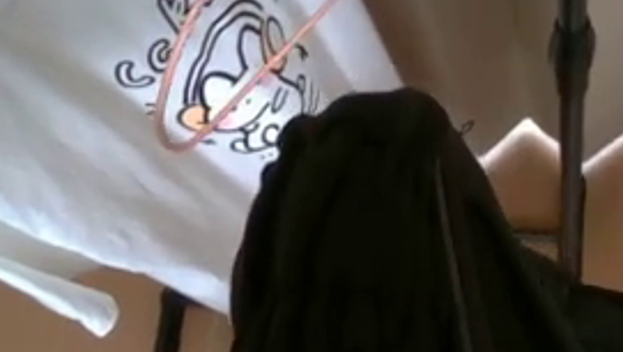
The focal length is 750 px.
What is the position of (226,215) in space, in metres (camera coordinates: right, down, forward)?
(-0.095, 0.046, 0.864)

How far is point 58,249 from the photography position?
63.1 cm

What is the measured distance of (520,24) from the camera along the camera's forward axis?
1.051m

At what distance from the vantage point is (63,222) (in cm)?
59.6

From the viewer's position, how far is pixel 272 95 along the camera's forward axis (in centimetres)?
79.7

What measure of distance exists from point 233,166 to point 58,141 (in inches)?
11.08

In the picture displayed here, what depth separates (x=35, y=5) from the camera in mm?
558

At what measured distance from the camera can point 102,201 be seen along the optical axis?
63.7cm

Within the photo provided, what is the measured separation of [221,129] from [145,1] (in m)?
0.189

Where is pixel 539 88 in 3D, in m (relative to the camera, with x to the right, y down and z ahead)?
(0.373, -0.141, 1.215)

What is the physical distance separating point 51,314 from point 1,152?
1177mm

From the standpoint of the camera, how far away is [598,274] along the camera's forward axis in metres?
1.296

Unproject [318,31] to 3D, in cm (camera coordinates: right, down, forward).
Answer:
(1.0, -16.4, 87.2)

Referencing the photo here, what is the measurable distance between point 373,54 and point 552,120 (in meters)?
0.477

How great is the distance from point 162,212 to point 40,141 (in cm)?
16.9

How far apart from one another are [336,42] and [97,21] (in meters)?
0.361

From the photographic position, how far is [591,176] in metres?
1.375

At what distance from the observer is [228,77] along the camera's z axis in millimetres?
739
